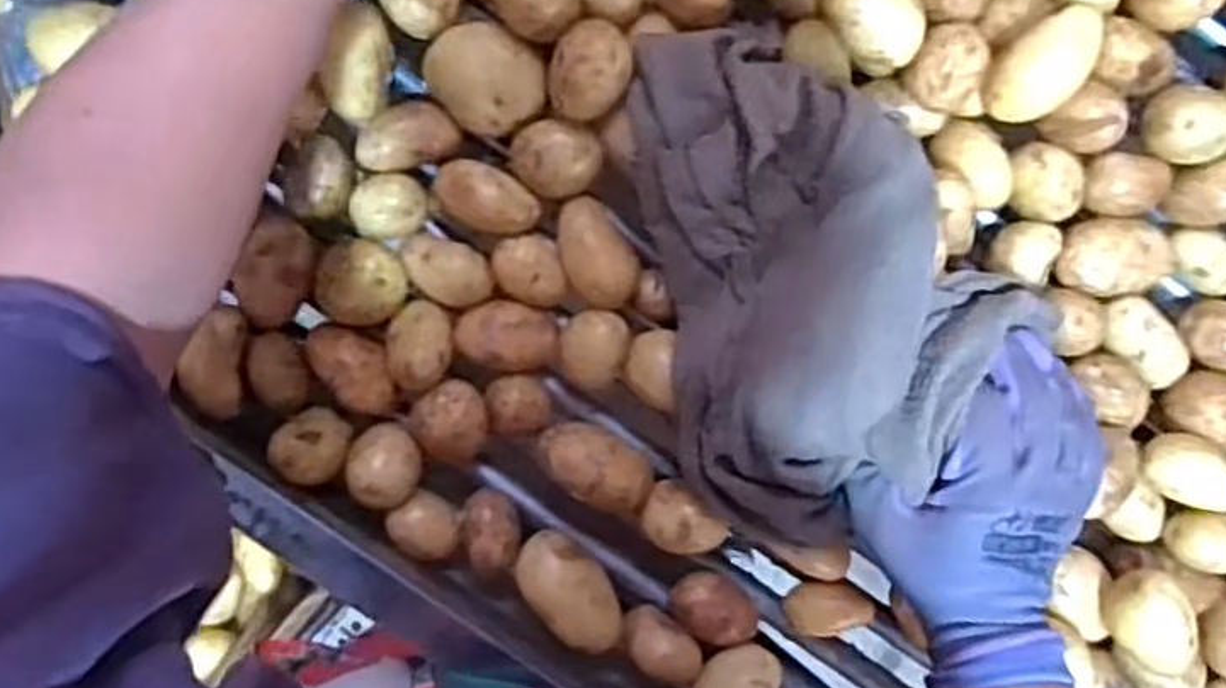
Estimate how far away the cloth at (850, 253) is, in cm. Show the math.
Edges: (759, 31), (762, 535)
True size ≈ 22.3 cm
Apparent size = √((762 - 759)² + (535 - 31)²) = 504 px
Focal length ≈ 1080 px
Distance from the camera = focal length · true size / apparent size = 1080 · 22.3 / 504 = 47.8 cm
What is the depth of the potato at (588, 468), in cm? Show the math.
Edges: (540, 436), (649, 496)
True size ≈ 6.0 cm
Apparent size = √((649 - 540)² + (496 - 436)²) = 124 px
Distance from the camera = focal length · true size / apparent size = 1080 · 6.0 / 124 = 52.3 cm
